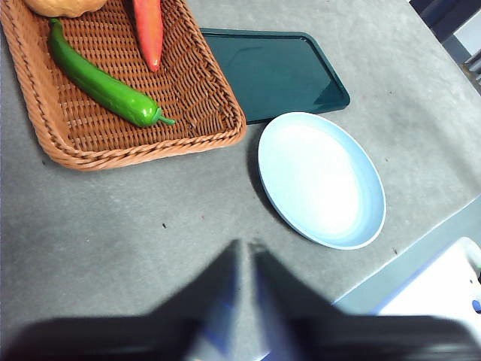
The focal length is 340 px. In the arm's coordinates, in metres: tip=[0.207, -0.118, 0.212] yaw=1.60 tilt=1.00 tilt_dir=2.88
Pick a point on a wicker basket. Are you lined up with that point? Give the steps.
Wicker basket: at (84, 137)
Spot straight below the gripper: (148, 334)
Error right in the image ≈ -0.090 m
Error up in the image ≈ 0.167 m
Image right, in the arm's axes = (cos(yaw), sin(yaw)) = (cos(1.60), sin(1.60)) = (-0.029, 1.000)
Image up, in the arm's axes = (-sin(yaw), cos(yaw)) = (-1.000, -0.029)
Move = error right × image right + error up × image up = -0.090 × (-0.029, 1.000) + 0.167 × (-1.000, -0.029) = (-0.164, -0.095) m
Target = tip + move = (0.207, -0.118) + (-0.164, -0.095) = (0.043, -0.213) m
Distance to move = √((-0.164)² + (-0.095)²) = 0.190 m
Lined up (within 0.02 m)? 0.190 ≥ 0.02, so no
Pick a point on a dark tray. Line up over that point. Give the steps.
Dark tray: at (279, 73)
Spot straight below the gripper: (148, 334)
Error right in the image ≈ 0.142 m
Error up in the image ≈ 0.382 m
Image right, in the arm's axes = (cos(yaw), sin(yaw)) = (cos(1.60), sin(1.60)) = (-0.029, 1.000)
Image up, in the arm's axes = (-sin(yaw), cos(yaw)) = (-1.000, -0.029)
Move = error right × image right + error up × image up = 0.142 × (-0.029, 1.000) + 0.382 × (-1.000, -0.029) = (-0.386, 0.131) m
Target = tip + move = (0.207, -0.118) + (-0.386, 0.131) = (-0.179, 0.013) m
Distance to move = √((-0.386)² + 0.131²) = 0.408 m
Lined up before the move (within 0.02 m)? 0.408 ≥ 0.02, so no
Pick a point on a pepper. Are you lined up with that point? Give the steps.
Pepper: at (129, 103)
Spot straight below the gripper: (148, 334)
Error right in the image ≈ -0.057 m
Error up in the image ≈ 0.197 m
Image right, in the arm's axes = (cos(yaw), sin(yaw)) = (cos(1.60), sin(1.60)) = (-0.029, 1.000)
Image up, in the arm's axes = (-sin(yaw), cos(yaw)) = (-1.000, -0.029)
Move = error right × image right + error up × image up = -0.057 × (-0.029, 1.000) + 0.197 × (-1.000, -0.029) = (-0.195, -0.063) m
Target = tip + move = (0.207, -0.118) + (-0.195, -0.063) = (0.012, -0.181) m
Distance to move = √((-0.195)² + (-0.063)²) = 0.205 m
Lined up (within 0.02 m)? 0.205 ≥ 0.02, so no
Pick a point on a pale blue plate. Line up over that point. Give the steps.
Pale blue plate: at (321, 180)
Spot straight below the gripper: (148, 334)
Error right in the image ≈ 0.202 m
Error up in the image ≈ 0.205 m
Image right, in the arm's axes = (cos(yaw), sin(yaw)) = (cos(1.60), sin(1.60)) = (-0.029, 1.000)
Image up, in the arm's axes = (-sin(yaw), cos(yaw)) = (-1.000, -0.029)
Move = error right × image right + error up × image up = 0.202 × (-0.029, 1.000) + 0.205 × (-1.000, -0.029) = (-0.211, 0.196) m
Target = tip + move = (0.207, -0.118) + (-0.211, 0.196) = (-0.004, 0.078) m
Distance to move = √((-0.211)² + 0.196²) = 0.288 m
Lined up before the move (within 0.02 m)? 0.288 ≥ 0.02, so no
